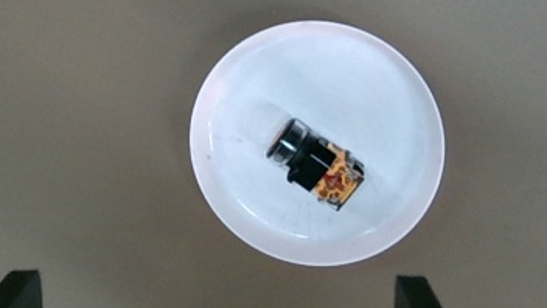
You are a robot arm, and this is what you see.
Operator: Would a ruler show the white plate at (327, 75) as wider than 31cm?
Robot: nope
